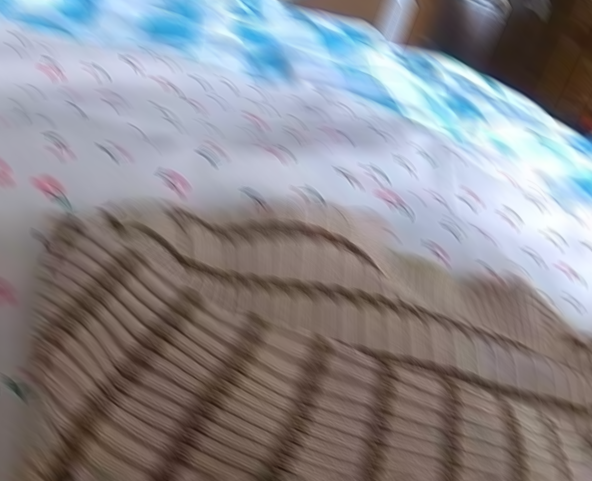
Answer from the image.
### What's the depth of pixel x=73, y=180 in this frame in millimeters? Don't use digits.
two hundred sixty-seven millimetres

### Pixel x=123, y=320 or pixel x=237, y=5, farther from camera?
pixel x=237, y=5

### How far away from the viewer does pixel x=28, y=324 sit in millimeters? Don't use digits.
one hundred eighty-six millimetres

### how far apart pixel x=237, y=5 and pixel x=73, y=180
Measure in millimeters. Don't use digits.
six hundred twenty-eight millimetres

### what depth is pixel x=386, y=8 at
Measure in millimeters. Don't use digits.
two thousand one hundred sixty-one millimetres

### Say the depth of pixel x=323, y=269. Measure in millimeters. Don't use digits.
two hundred fifty millimetres

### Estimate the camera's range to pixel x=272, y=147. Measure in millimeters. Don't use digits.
three hundred sixty-five millimetres

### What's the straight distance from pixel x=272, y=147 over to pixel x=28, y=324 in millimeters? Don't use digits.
two hundred fourteen millimetres

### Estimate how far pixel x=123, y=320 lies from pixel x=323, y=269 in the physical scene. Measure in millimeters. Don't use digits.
ninety-nine millimetres

